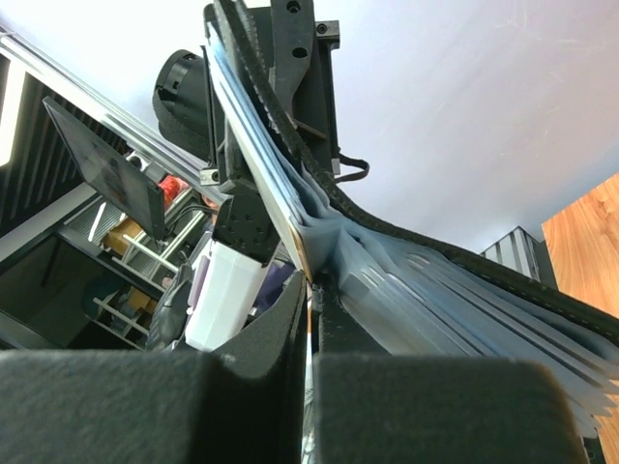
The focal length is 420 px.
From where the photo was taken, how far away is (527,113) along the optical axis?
55.8 centimetres

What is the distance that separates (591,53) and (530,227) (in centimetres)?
26.7

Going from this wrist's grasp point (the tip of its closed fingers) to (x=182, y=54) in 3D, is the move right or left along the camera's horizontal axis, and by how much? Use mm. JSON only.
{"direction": "left", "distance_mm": 93}

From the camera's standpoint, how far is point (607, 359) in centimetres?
10.6

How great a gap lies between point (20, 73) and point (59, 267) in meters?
2.089

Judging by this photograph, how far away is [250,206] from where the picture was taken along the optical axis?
334 millimetres

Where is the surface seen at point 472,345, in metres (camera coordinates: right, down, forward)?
(0.046, 0.032, 0.116)

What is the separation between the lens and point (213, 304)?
425mm

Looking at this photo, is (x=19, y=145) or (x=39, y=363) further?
(x=19, y=145)

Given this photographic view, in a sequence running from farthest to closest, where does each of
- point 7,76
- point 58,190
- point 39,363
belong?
point 58,190 > point 7,76 > point 39,363

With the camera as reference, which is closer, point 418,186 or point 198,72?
point 198,72

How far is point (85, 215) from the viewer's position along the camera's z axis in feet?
14.278

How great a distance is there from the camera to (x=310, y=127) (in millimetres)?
214

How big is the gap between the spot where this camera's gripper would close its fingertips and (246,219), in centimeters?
20.4

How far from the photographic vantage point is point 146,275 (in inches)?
170.48

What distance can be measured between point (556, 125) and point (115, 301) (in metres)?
4.568

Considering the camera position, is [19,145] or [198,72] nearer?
[198,72]

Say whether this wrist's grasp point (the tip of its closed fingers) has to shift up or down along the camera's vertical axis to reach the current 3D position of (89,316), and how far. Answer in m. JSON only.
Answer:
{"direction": "down", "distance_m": 0.823}

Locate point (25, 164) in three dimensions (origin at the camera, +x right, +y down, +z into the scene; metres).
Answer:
(-2.391, -0.569, 3.605)

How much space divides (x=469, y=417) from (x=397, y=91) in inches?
24.23

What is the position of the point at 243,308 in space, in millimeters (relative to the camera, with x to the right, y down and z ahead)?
(-66, 77, 424)

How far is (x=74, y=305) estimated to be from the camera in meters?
4.226

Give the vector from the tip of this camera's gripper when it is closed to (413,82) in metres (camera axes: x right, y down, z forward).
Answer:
(0.146, -0.231, 0.432)

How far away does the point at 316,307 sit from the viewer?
0.356ft

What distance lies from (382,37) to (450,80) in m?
0.111

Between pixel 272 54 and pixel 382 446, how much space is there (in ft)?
0.732

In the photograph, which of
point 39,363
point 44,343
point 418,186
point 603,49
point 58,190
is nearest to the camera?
point 39,363
